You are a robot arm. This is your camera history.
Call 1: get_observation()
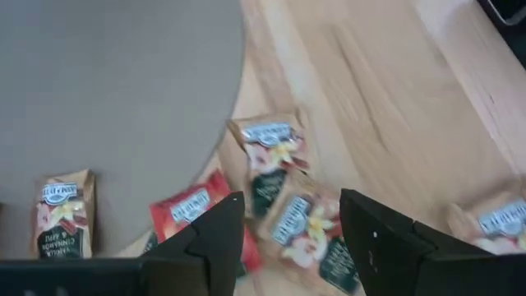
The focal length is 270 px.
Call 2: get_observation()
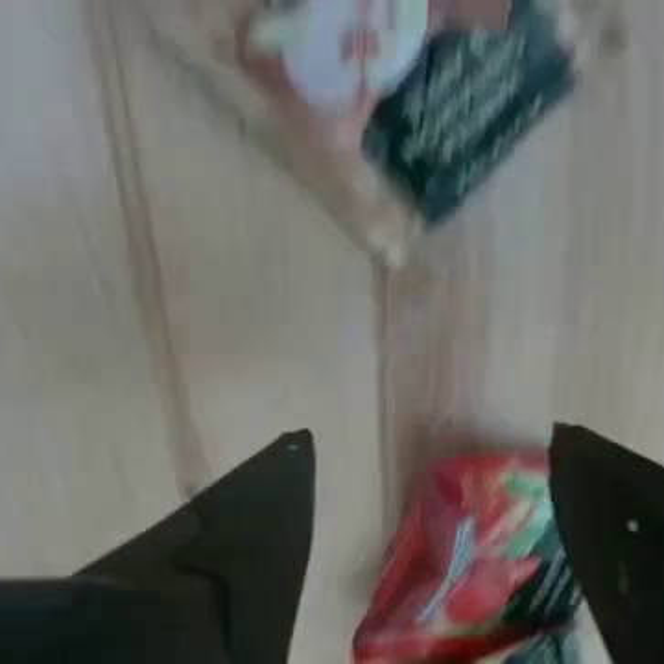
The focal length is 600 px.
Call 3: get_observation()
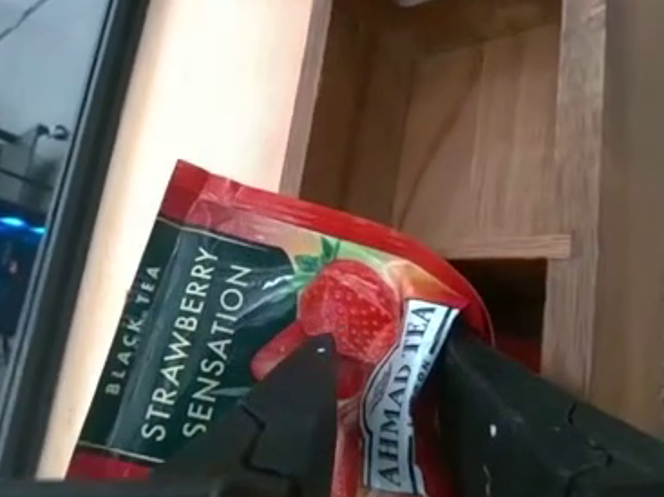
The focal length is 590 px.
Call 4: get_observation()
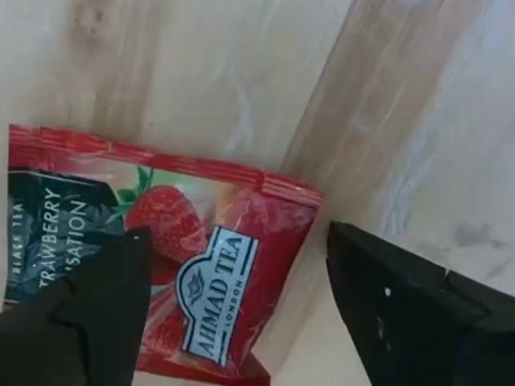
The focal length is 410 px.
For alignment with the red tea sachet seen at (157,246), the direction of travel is left.
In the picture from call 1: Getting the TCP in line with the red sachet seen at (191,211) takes 6.1 centimeters to the left and 4.6 centimeters down.
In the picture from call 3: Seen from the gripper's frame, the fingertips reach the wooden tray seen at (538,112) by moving 4.5 centimeters to the right, 3.6 centimeters up and 5.8 centimeters forward.
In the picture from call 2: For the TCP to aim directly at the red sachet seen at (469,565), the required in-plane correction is 1.7 centimeters to the right and 6.2 centimeters down.
